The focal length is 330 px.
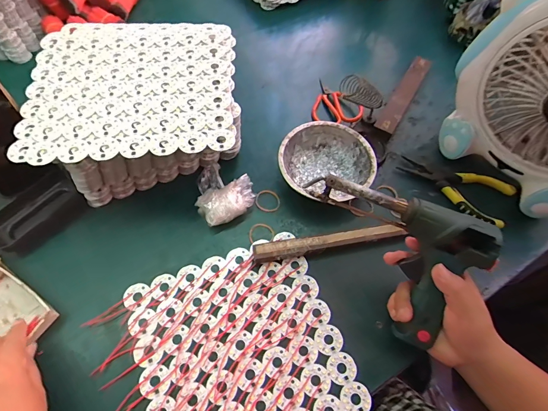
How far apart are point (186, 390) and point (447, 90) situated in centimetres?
55.6

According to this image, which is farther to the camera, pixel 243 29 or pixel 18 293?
pixel 243 29

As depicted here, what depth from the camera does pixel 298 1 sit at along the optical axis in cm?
67.7

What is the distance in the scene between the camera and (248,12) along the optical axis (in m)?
0.672

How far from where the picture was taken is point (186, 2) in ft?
2.226

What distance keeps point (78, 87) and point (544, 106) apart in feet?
1.735

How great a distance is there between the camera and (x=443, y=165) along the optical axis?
47.5 centimetres

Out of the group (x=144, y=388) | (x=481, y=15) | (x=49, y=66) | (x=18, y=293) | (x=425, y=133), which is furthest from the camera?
(x=481, y=15)

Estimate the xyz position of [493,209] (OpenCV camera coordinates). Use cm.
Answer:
(30.2, 0.6, 45.6)

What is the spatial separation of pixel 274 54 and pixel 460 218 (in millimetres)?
455

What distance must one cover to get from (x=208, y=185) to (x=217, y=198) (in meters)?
0.046

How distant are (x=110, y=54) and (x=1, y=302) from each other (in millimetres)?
323

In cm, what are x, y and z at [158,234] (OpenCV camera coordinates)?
(-14.7, 3.7, 42.5)

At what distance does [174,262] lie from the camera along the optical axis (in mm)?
403

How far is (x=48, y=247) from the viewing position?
0.408 meters

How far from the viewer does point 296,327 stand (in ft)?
1.212

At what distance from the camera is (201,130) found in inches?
14.73

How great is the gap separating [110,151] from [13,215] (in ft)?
0.577

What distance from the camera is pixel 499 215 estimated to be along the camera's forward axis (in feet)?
1.493

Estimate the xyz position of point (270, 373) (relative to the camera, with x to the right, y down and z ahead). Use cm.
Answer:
(-0.4, 17.5, 34.5)

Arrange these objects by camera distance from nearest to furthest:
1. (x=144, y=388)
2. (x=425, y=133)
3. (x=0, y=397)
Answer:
(x=0, y=397)
(x=144, y=388)
(x=425, y=133)

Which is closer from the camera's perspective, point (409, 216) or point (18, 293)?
point (409, 216)

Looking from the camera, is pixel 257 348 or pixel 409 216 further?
pixel 257 348
